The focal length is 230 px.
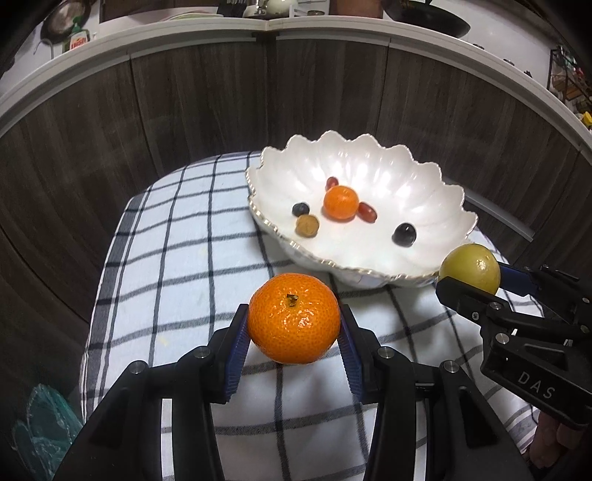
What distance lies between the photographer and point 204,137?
53.9 centimetres

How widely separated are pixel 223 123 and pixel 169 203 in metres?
0.397

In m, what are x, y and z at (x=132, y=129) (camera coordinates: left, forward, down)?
(0.351, 0.352, -0.267)

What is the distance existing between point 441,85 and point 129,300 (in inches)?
28.47

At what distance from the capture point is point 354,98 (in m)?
0.509

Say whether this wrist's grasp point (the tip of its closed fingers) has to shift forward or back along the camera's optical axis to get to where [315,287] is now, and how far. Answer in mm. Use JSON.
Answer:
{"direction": "back", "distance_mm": 27}

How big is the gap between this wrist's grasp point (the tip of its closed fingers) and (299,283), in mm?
34

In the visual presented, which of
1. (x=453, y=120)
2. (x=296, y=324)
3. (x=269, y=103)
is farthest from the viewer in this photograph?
(x=269, y=103)

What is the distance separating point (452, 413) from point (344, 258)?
8.13 inches

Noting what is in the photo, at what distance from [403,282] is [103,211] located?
0.572 m

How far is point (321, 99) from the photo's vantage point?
0.564 meters

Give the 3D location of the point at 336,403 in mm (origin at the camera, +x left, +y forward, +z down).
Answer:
(-35, 150, 121)

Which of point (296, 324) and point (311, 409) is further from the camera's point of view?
point (311, 409)

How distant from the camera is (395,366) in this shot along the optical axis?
64 mm

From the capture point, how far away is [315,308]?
9.5 cm

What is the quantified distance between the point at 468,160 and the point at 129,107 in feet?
2.697

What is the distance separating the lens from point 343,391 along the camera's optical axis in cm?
15.7

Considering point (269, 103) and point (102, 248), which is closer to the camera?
point (102, 248)

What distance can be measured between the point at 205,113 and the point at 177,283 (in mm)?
504

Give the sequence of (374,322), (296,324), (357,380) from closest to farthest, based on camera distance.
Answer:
(357,380)
(296,324)
(374,322)

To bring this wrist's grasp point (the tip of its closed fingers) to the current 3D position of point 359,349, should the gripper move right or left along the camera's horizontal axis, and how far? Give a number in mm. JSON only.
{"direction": "right", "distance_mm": 25}

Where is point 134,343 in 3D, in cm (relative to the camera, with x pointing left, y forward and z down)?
(15.7, 17.1, 9.1)

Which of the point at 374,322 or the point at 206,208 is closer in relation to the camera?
the point at 374,322

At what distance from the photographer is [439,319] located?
0.645 feet

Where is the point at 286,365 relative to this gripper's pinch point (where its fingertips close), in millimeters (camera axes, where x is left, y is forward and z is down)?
(5, 43, 61)

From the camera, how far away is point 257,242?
0.873 ft

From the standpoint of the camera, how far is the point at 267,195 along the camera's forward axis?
0.268 m
